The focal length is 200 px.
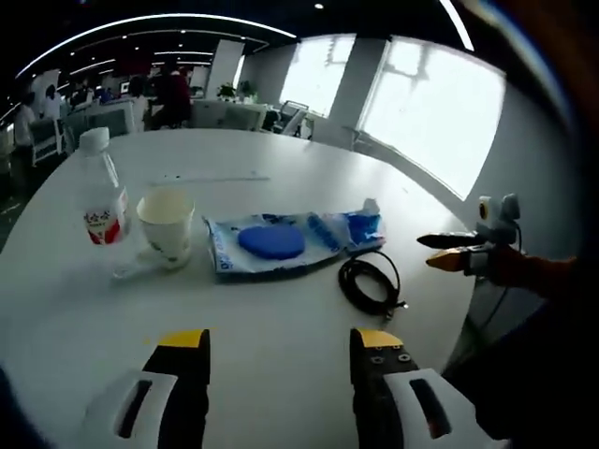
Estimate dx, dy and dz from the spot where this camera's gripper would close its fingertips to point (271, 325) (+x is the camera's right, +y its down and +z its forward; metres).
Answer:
(-0.019, 0.054, 0.096)

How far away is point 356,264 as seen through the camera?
0.325 m

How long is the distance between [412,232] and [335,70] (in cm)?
345.3

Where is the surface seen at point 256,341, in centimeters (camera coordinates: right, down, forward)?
(-3.7, 11.8, 20.0)

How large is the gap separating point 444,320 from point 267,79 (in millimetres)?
5447

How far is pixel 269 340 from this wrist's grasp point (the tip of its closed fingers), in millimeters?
108

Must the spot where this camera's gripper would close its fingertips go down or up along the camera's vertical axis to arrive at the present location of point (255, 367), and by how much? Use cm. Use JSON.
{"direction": "down", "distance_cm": 8.8}

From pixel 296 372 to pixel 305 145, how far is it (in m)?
0.869

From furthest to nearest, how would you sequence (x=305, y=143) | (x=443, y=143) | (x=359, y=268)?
1. (x=443, y=143)
2. (x=305, y=143)
3. (x=359, y=268)

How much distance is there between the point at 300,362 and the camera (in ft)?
0.630

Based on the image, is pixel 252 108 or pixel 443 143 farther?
pixel 443 143

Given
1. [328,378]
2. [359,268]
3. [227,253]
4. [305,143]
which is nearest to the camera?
[328,378]

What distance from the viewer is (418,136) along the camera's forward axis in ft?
5.746

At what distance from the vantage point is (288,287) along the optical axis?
26.7cm

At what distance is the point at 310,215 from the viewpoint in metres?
0.375

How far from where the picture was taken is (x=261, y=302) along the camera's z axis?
240 mm

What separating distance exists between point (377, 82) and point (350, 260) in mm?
2935

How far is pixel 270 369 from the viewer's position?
0.590 feet

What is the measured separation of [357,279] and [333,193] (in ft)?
0.926

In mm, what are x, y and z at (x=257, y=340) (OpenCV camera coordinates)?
(-37, 117, 202)

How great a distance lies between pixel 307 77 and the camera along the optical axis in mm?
3006

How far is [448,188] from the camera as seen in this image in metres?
1.560

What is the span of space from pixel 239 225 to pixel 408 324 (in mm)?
320

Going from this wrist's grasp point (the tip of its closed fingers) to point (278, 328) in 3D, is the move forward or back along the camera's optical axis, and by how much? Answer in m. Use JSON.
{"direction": "forward", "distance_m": 0.095}

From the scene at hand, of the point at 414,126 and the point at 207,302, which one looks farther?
the point at 414,126

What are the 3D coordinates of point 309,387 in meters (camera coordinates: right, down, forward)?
(0.021, 0.164, 0.170)

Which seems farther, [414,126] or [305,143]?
[414,126]
